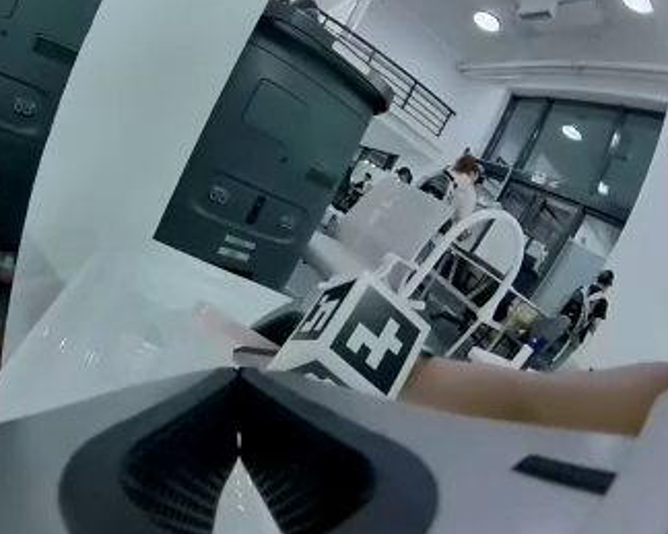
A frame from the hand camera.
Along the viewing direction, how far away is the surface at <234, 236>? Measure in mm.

Somewhere near 815 millimeters.

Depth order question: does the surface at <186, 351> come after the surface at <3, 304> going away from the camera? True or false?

False

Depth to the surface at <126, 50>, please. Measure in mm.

Depth: 286 millimeters.

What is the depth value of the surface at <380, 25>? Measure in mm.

Depth: 5266 millimeters.

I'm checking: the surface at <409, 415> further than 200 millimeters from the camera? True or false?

False

